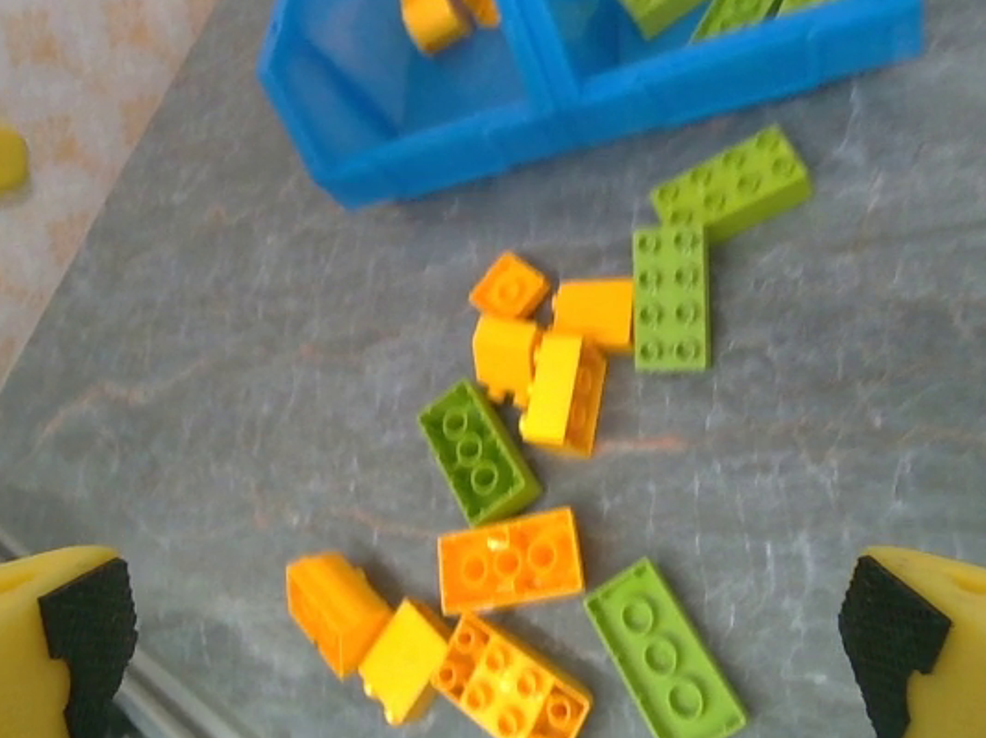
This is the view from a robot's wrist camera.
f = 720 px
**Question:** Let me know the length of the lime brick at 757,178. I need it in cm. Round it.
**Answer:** 6

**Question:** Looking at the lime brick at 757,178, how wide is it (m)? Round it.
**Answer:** 0.04

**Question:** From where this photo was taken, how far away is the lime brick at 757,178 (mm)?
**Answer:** 318

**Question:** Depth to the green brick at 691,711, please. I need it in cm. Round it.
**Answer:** 26

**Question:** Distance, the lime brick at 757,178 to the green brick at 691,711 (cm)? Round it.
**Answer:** 22

